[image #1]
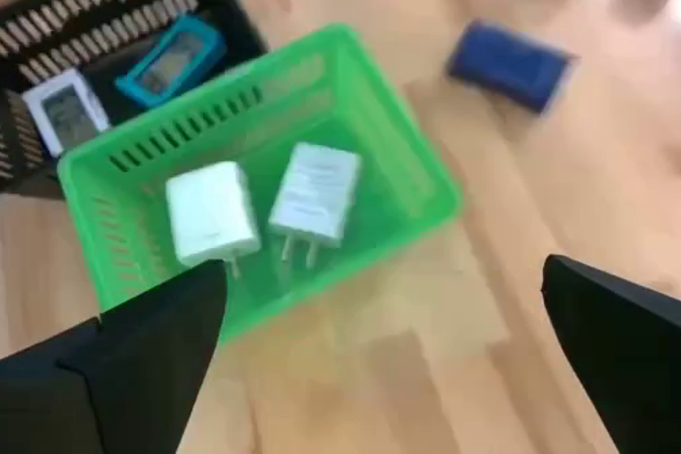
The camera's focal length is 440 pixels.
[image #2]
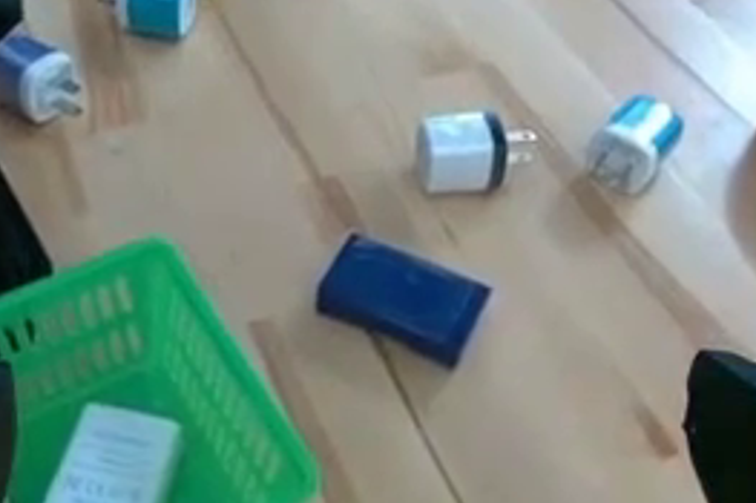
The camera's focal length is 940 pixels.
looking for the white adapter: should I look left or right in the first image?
left
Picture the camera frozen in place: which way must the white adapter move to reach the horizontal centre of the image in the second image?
right
